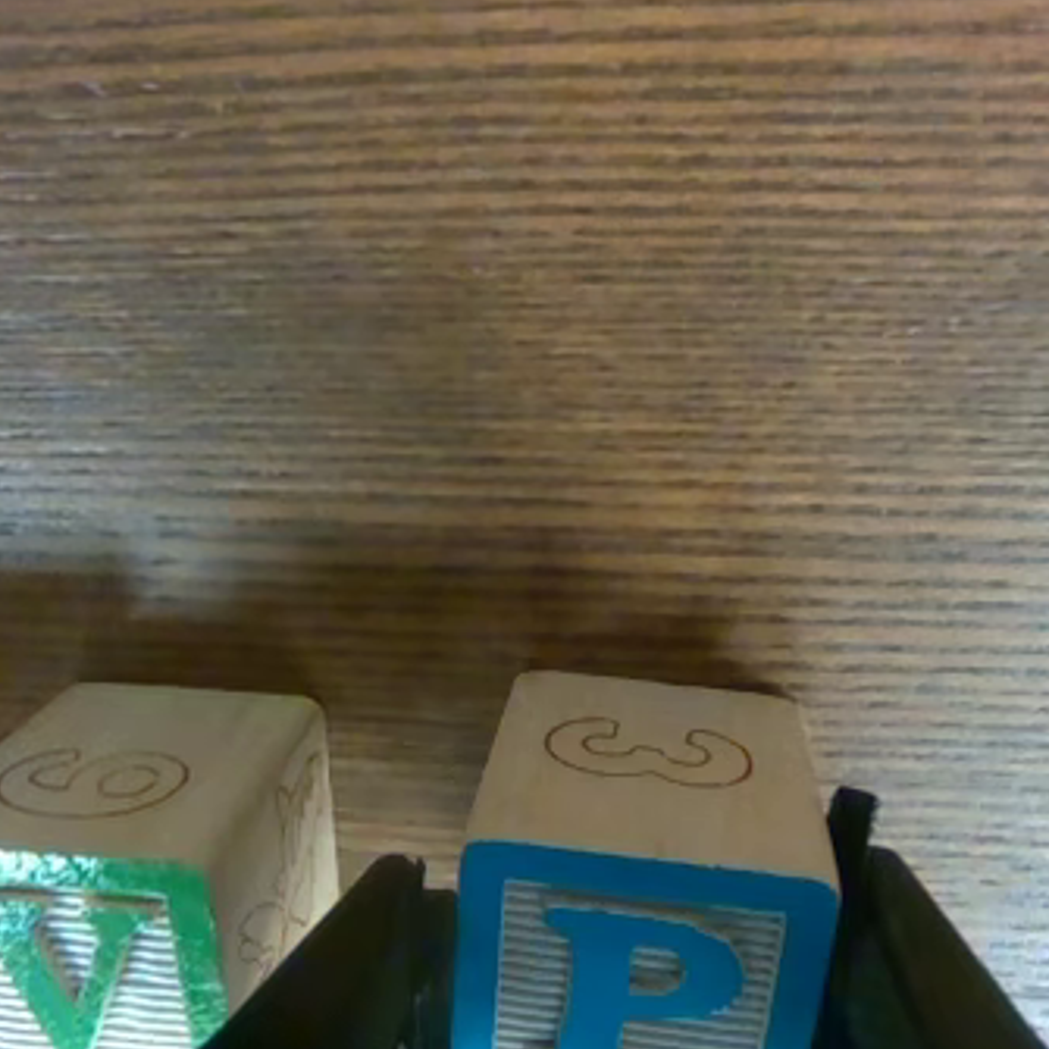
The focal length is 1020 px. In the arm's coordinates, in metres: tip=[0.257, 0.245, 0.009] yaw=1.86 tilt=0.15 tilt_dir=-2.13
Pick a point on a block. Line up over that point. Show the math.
Block: pixel (646, 862)
Where the gripper would land: (568, 915)
Offset right in the picture ≈ 0.008 m
Offset up in the picture ≈ 0.015 m
Picture right, in the arm's axes = (cos(yaw), sin(yaw)) = (cos(1.86), sin(1.86)) = (-0.285, 0.958)
Picture up, in the arm's axes = (-sin(yaw), cos(yaw)) = (-0.958, -0.285)
Move = offset right × picture right + offset up × picture up = 0.008 × (-0.285, 0.958) + 0.015 × (-0.958, -0.285) = (-0.017, 0.003) m
New position = tip + move = (0.257, 0.245) + (-0.017, 0.003) = (0.240, 0.248) m
Length of the move = √((-0.017)² + 0.003²) = 0.017 m
Lined up before the move (within 0.02 m)? 0.017 < 0.02, so yes
